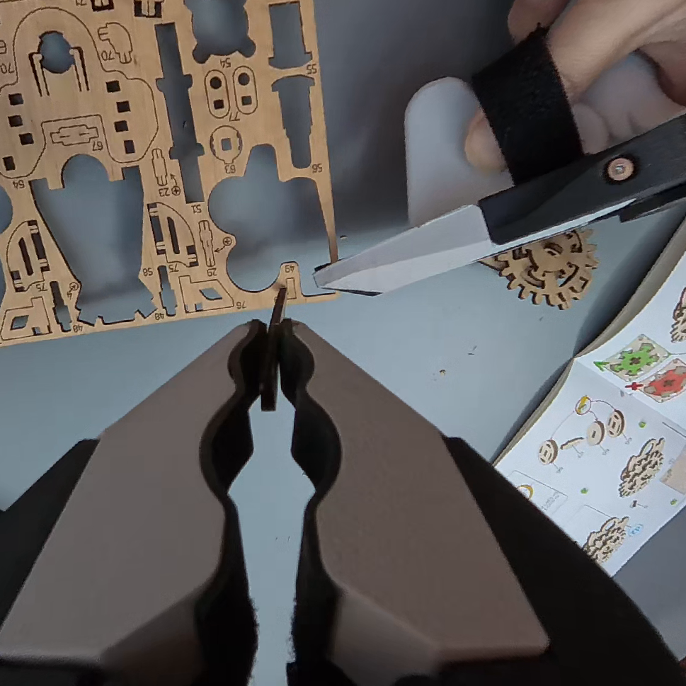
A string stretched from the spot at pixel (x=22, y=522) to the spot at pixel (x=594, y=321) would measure 287 mm.
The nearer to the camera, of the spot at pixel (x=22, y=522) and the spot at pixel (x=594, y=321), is the spot at pixel (x=22, y=522).
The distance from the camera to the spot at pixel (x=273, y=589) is 303 mm.
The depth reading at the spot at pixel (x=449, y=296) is 272 mm.
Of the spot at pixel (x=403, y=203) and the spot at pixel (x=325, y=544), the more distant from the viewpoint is the spot at pixel (x=403, y=203).
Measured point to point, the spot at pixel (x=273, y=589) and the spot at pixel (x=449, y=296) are 182 mm apart.
